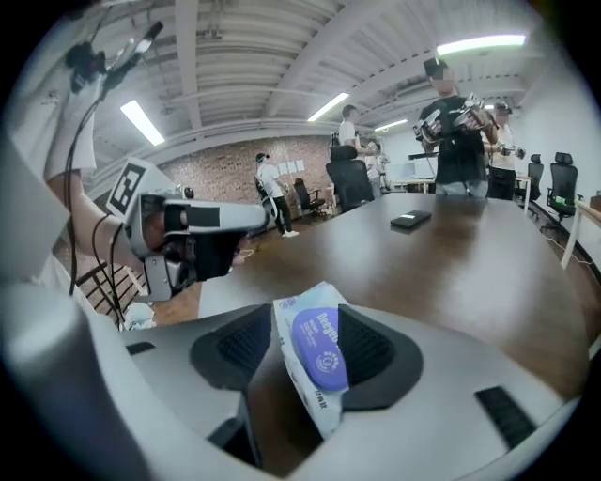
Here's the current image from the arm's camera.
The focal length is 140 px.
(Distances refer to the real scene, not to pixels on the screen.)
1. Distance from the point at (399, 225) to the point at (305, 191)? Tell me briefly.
Estimated: 3.41 metres.
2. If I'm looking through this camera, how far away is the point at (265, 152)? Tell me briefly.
Looks like 3.27 metres.
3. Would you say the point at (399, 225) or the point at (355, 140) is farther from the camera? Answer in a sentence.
The point at (355, 140) is deeper.
